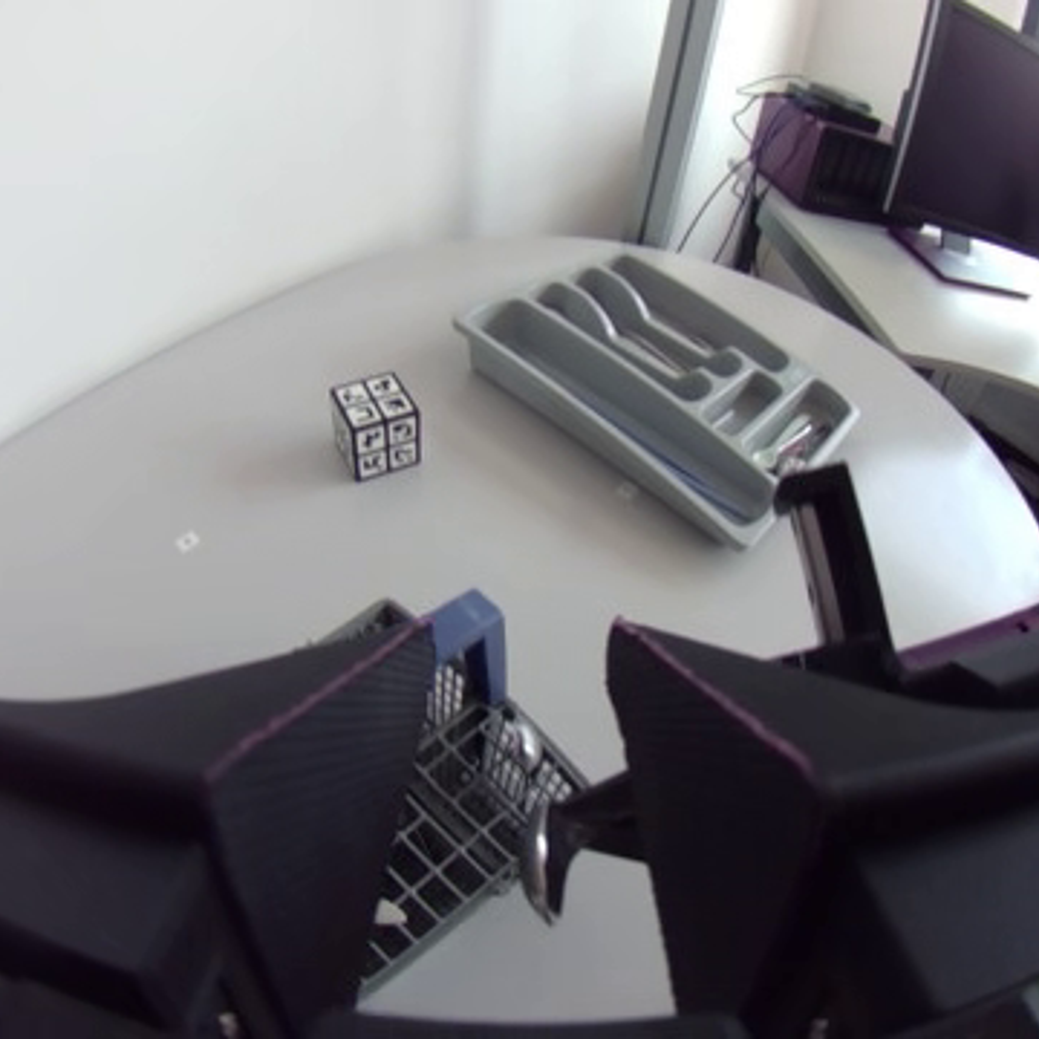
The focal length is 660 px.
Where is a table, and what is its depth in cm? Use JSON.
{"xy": [64, 581], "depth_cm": 43.7}
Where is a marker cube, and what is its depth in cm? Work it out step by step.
Position in the image: (373, 431)
Endpoints: (366, 379), (390, 472)
Span in pixels = √((390 - 366)² + (472 - 379)²) = 96 px
Actual span ≈ 8.1 cm
Distance from the camera = focal length · actual span / span in pixels = 660 · 8.1 / 96 = 55.7 cm
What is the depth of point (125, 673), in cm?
39.3
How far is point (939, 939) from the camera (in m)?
0.028
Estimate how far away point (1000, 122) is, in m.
0.848
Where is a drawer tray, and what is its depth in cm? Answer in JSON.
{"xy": [595, 434], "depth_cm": 56.5}
